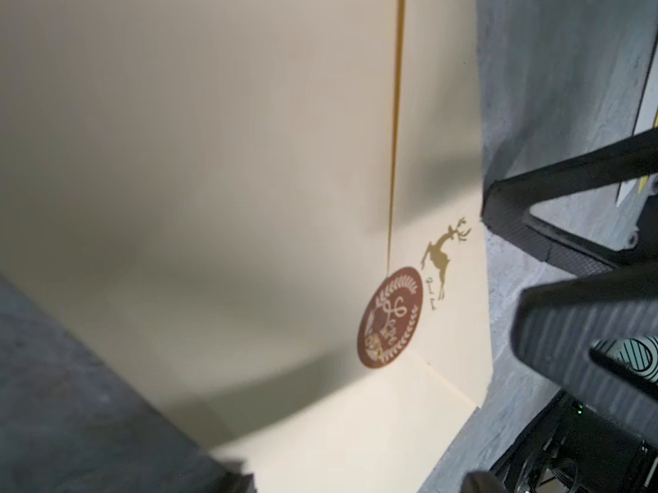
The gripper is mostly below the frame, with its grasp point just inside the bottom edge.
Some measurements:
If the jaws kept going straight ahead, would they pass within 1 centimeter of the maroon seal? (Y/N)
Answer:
N
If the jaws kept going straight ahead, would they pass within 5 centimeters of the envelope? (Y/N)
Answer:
N
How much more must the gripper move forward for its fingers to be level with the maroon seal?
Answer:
4.0 centimeters
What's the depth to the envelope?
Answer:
6.0 centimeters
